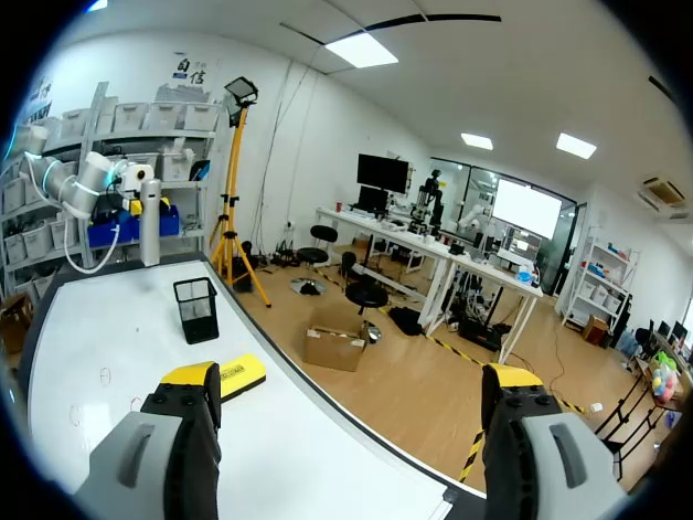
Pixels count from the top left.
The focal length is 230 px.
Input: Find how much deeper pixel (294, 91) is than pixel (236, 380) in this image.
Output: 203.9 cm
Input: Please determine whether the eraser near (241, 375) is closer to the camera than the holder near (196, 309).
Output: Yes
Input: Estimate how far from the lens pixel (267, 402) is.
Output: 28.5 cm
Input: Depth order question: does pixel (298, 390) come after pixel (256, 142) going away from the camera?
Output: No
Input: Does pixel (253, 80) fall at a range of less than 500 cm from the camera?
Output: Yes
Input: Taking 410 cm as the threshold, is pixel (171, 242) beyond it from the camera?
Output: No
